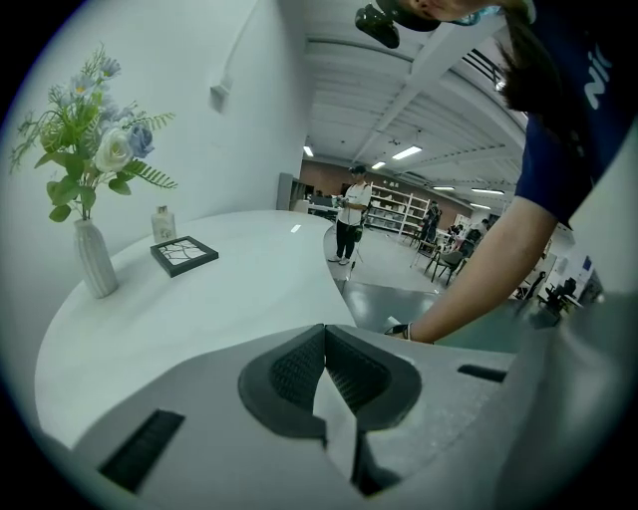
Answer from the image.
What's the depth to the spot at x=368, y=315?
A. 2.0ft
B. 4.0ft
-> B
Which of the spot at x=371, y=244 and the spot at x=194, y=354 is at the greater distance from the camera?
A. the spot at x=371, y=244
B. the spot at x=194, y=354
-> A
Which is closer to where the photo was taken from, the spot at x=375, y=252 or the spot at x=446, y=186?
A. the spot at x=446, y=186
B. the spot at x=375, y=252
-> B
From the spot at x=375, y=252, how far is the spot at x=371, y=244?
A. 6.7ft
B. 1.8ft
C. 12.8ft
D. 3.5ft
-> B
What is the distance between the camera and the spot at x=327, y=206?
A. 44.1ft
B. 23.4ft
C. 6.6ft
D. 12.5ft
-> D
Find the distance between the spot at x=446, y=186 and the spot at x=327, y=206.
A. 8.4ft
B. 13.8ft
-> B
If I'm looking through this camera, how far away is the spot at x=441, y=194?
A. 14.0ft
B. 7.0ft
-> A
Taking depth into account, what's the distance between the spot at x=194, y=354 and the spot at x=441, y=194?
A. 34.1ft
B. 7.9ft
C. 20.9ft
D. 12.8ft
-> C
